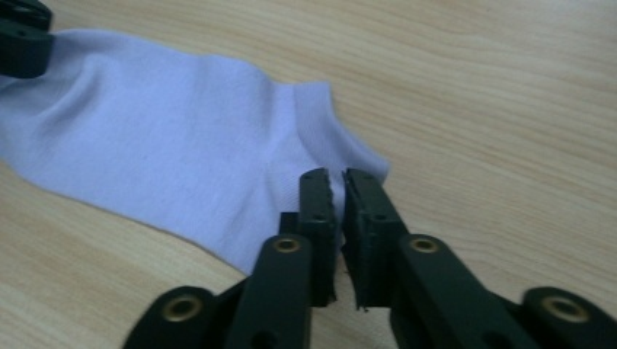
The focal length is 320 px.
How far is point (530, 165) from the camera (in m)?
0.140
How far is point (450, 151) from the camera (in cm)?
14.2
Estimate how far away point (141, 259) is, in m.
0.122
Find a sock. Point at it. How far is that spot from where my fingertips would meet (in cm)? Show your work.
Where the fingertips would meet: at (332, 192), depth ≈ 11.2 cm
Sock: at (159, 133), depth ≈ 14.2 cm
Ahead = object depth - fingertip depth = 14.2 - 11.2 = 3.0 cm
Right of the fingertips ≈ -7.6 cm
Down from the fingertips ≈ -2.5 cm
Distance = sqrt(ahead^2 + right^2 + down^2) = sqrt(3.0^2 + (-7.6)^2 + (-2.5)^2) = 8.5 cm
